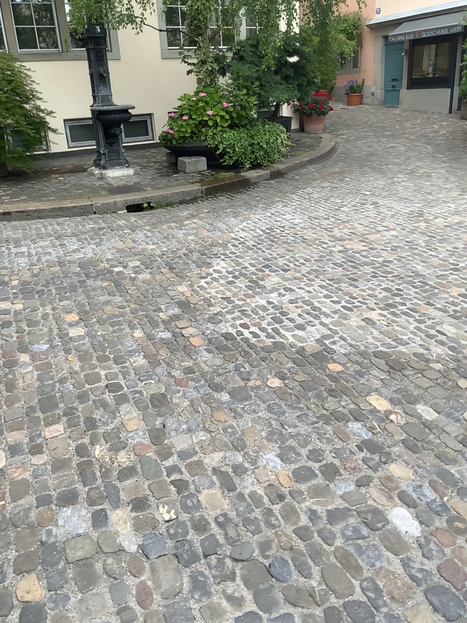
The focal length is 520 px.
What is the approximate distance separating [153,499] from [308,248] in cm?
328

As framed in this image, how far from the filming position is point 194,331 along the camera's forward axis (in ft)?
11.1

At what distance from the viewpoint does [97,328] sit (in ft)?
11.3

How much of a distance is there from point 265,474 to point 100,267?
9.64 feet

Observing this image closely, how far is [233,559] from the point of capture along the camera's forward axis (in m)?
1.77

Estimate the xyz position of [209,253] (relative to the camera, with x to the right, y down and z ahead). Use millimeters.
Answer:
(-218, -483, 4848)

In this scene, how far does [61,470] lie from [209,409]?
751 mm

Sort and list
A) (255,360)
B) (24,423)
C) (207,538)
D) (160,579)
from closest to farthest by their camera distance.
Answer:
1. (160,579)
2. (207,538)
3. (24,423)
4. (255,360)

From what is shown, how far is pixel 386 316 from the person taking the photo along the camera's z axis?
351 cm

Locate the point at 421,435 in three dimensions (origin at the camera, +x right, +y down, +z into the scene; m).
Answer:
(0.86, 0.60, 2.36)

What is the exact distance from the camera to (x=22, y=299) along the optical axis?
12.9 ft

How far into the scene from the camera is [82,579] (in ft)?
5.61

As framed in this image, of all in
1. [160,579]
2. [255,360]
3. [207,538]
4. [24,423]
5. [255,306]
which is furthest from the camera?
[255,306]

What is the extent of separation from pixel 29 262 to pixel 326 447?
11.6ft

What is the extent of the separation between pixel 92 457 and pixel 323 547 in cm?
105

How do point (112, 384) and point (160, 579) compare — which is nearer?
point (160, 579)

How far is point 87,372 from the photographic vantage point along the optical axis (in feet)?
9.59

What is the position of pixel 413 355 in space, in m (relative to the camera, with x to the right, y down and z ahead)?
(1.06, 0.30, 3.03)

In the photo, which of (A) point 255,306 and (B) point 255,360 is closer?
(B) point 255,360

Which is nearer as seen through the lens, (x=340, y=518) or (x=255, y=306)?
(x=340, y=518)

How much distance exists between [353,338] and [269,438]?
1.12m

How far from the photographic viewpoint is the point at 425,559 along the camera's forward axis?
176 centimetres

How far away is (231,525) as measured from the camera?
1909 mm
